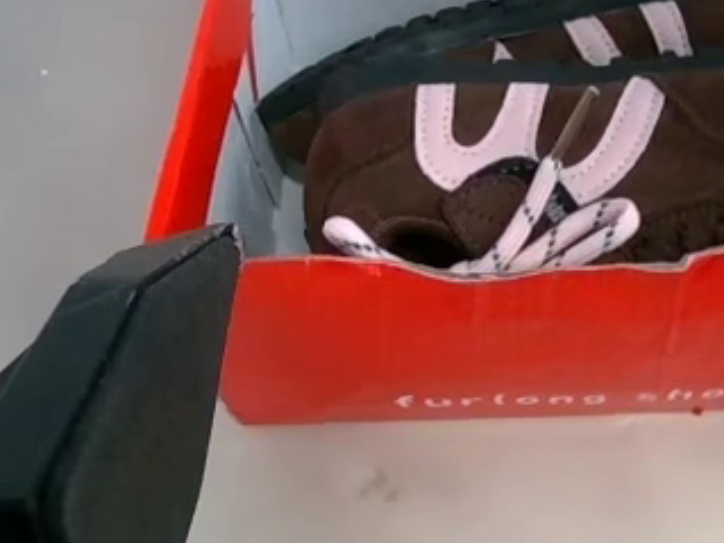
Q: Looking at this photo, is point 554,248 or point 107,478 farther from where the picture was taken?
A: point 554,248
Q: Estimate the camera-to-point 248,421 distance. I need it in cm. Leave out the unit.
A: 25.6
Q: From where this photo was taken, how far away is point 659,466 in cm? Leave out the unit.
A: 23.2
